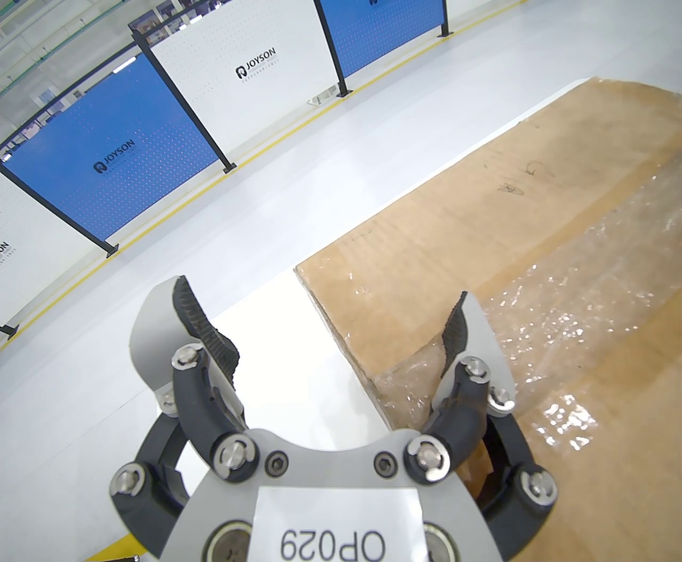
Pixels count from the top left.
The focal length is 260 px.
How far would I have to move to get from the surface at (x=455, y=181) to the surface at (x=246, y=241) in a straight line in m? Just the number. 1.69
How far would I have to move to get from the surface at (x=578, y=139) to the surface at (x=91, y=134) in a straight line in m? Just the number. 2.96
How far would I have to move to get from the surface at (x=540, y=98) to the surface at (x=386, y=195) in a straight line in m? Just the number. 1.27
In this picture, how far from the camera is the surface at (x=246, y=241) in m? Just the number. 1.72
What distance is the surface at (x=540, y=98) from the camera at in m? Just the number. 1.55
